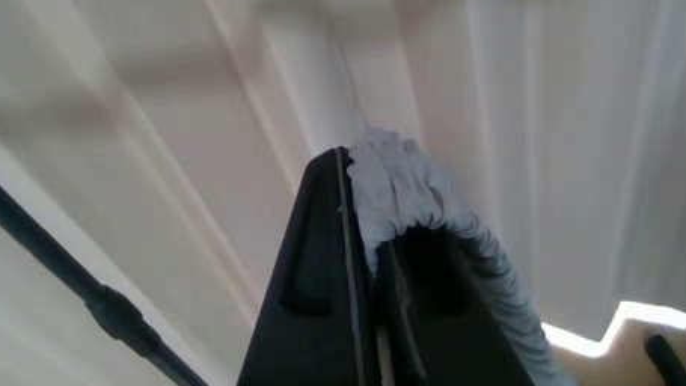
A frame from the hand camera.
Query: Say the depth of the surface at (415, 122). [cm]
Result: 56.4 centimetres.
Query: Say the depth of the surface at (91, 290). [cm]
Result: Maybe 39.1 centimetres.
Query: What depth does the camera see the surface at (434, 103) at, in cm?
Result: The surface at (434, 103) sits about 54.5 centimetres away.
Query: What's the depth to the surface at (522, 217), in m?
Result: 0.709 metres.
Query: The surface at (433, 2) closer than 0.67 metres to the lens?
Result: yes
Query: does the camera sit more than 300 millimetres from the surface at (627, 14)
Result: yes
